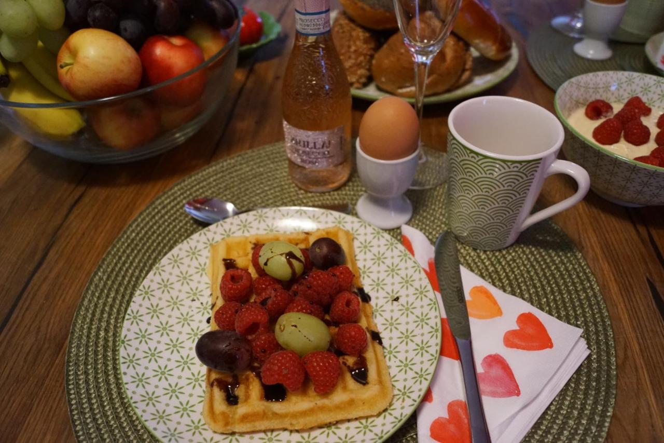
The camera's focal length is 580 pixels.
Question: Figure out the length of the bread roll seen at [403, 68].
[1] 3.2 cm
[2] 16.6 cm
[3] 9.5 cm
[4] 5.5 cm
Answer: 3

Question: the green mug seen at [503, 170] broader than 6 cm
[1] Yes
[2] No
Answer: 1

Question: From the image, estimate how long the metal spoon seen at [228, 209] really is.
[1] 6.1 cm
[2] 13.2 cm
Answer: 2

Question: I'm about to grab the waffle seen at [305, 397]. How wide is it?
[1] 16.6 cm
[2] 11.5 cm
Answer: 2

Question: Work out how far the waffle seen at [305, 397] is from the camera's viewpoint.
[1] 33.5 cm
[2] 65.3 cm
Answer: 1

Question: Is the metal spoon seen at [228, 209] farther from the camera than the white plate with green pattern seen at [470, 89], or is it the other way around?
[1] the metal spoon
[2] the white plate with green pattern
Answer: 2

